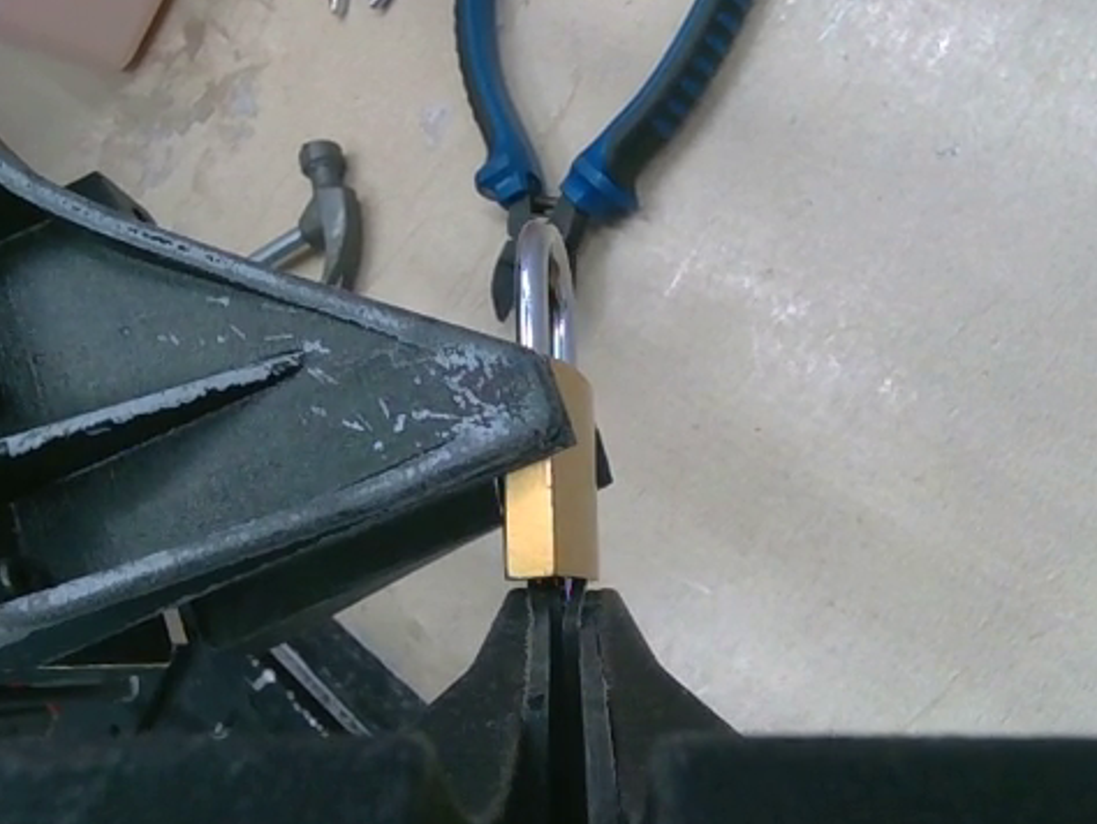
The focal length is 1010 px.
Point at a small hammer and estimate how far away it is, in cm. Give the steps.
Location: (329, 223)
Opposite edges: (308, 254), (339, 150)
Size in the image = √((339 - 308)² + (254 - 150)²) = 109 px
True size ≈ 4.2 cm
Depth = focal length × true size / size in the image = 1010 × 4.2 / 109 = 38.9 cm
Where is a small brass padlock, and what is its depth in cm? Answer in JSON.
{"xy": [554, 484], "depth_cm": 13.5}
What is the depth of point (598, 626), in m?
0.114
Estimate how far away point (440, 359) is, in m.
0.134
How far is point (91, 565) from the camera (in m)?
0.133
